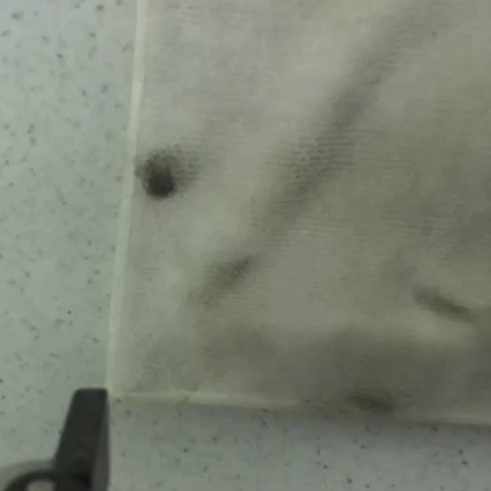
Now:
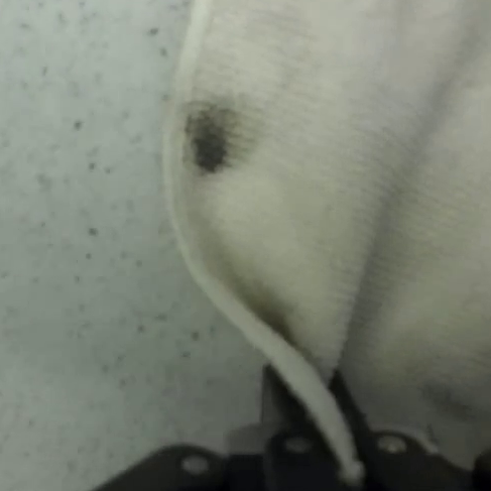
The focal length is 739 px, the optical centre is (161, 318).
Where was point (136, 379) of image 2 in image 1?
hidden
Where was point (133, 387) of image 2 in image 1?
hidden
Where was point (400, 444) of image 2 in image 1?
on the gripper
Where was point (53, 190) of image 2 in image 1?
out of view
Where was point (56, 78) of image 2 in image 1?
out of view
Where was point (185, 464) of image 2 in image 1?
on the gripper
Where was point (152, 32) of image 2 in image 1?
out of view
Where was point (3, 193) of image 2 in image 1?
out of view
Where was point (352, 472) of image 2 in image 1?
on the gripper
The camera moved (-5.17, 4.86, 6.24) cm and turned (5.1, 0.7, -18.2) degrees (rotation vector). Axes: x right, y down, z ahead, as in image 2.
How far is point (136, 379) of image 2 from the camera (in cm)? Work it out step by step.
In image 1: hidden, so can't triangulate
Depth ~ 21.8 cm
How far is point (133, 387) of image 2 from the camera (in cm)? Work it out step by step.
In image 1: hidden, so can't triangulate
Depth ~ 21.9 cm
